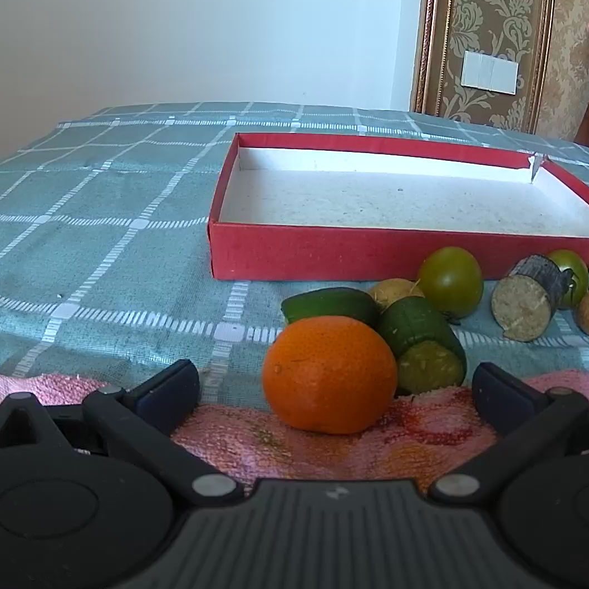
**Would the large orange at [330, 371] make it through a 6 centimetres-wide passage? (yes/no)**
Yes.

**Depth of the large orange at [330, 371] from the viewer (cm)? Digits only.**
11.7

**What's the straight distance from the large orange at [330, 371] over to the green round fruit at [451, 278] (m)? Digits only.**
0.100

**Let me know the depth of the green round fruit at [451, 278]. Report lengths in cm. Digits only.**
19.6

